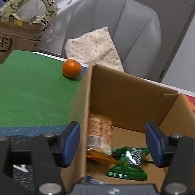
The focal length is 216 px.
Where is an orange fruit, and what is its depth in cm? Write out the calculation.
Location: (71, 69)
Edge pixels: (69, 79), (74, 59)
Apparent size = √((74 − 69)² + (79 − 59)²) = 21 px
Actual size ≈ 4.3 cm
Distance = focal length × actual size ÷ apparent size = 216 × 4.3 ÷ 21 = 44.2 cm
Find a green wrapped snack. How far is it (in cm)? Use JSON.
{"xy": [130, 161], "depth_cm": 26.3}
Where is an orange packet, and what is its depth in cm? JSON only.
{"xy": [100, 130], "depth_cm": 29.1}
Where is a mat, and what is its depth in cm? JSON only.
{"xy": [23, 90], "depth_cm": 36.3}
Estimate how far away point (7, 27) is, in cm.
150.0
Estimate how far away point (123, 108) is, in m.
0.350
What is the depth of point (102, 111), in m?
0.351
